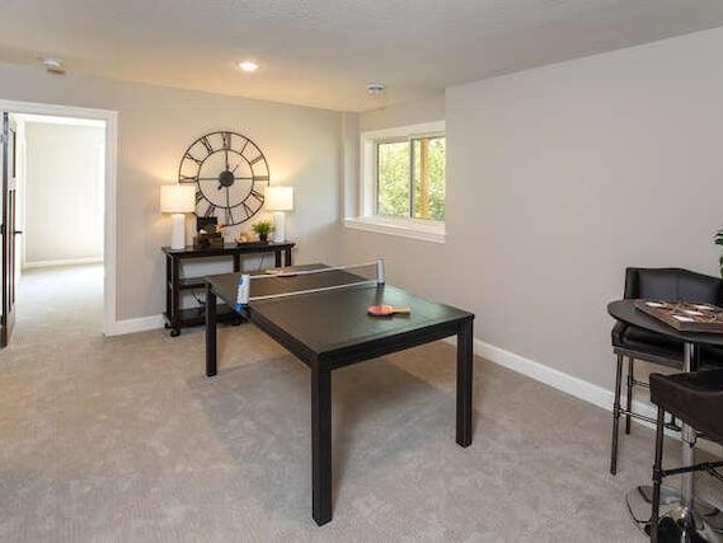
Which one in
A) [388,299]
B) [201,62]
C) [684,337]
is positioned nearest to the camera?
[684,337]

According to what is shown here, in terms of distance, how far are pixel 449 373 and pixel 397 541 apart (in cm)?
175

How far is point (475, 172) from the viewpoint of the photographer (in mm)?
3754

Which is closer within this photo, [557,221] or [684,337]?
[684,337]

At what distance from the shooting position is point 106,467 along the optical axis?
227 centimetres

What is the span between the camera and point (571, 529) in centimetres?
190

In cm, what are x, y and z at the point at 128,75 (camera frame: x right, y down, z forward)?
(-184, -155, 382)

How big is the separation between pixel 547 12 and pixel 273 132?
10.2 feet

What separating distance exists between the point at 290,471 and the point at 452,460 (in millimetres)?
790

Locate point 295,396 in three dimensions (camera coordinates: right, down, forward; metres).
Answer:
(-0.42, 0.79, 3.05)

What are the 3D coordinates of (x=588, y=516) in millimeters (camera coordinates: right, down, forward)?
(932, 1006, 1971)

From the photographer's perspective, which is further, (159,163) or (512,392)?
(159,163)

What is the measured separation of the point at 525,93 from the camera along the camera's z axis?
10.9 ft

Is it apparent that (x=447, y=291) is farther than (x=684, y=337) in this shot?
Yes

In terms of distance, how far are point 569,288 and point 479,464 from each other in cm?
141

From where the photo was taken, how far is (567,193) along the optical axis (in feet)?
10.2

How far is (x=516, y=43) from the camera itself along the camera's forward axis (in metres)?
2.75

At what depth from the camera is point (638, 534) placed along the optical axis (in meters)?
1.87

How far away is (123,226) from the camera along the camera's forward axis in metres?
4.18

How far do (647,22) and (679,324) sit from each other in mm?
1552

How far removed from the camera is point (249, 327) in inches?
175

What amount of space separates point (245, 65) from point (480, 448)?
2.90 m

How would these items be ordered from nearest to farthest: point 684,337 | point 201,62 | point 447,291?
point 684,337, point 201,62, point 447,291
